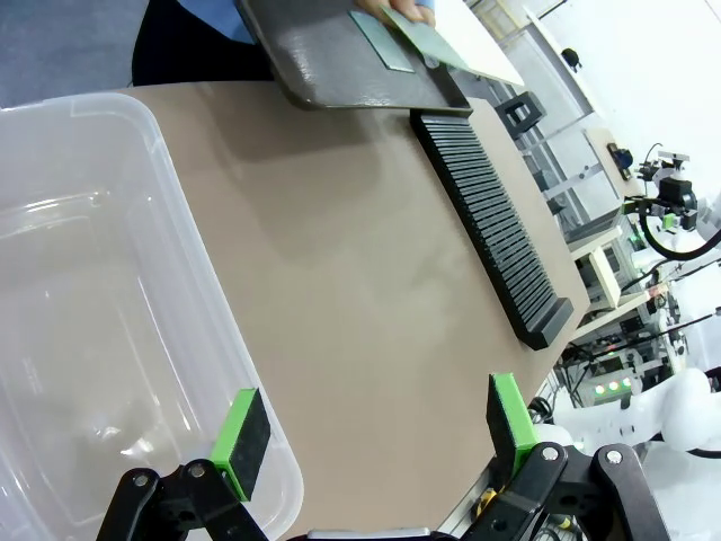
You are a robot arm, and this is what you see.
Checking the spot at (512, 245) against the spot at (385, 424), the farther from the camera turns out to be the spot at (512, 245).
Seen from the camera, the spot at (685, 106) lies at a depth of 235 cm.
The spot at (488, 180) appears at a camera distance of 74 cm.
